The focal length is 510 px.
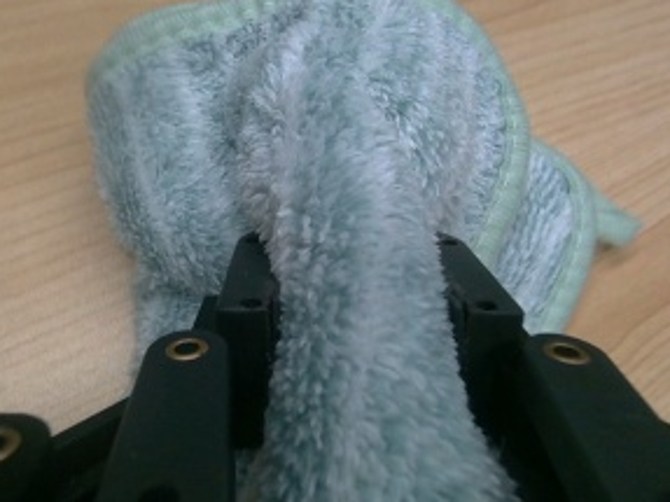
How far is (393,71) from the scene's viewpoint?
0.100 m

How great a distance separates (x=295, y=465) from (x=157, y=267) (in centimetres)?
5.9

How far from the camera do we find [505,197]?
116 mm

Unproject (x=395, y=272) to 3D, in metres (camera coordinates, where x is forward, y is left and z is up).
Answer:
(0.079, -0.009, -0.003)

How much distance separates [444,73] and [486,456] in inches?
2.96

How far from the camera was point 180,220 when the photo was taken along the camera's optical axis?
0.102 m

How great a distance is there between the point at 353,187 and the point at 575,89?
141 mm

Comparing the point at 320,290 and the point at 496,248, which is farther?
the point at 496,248

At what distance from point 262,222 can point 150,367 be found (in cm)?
3.7

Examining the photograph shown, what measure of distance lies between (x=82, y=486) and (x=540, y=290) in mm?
100

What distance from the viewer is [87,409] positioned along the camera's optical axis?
11.5 cm

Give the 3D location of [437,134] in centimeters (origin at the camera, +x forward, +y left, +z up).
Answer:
(10.1, -2.0, 2.3)

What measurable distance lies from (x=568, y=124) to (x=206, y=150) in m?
0.132

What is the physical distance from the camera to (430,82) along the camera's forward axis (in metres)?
0.104

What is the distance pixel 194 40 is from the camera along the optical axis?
10.4 cm

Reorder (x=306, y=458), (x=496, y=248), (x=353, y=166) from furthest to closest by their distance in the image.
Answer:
(x=496, y=248) > (x=353, y=166) > (x=306, y=458)

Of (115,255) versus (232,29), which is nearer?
(232,29)

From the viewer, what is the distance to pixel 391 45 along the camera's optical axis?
0.102 meters

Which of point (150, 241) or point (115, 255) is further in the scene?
point (115, 255)

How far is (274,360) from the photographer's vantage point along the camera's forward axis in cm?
7.8

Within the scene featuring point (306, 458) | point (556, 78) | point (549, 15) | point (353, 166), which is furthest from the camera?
point (549, 15)

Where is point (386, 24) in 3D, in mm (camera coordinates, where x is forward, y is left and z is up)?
(104, -10, 46)

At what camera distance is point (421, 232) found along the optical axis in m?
0.085
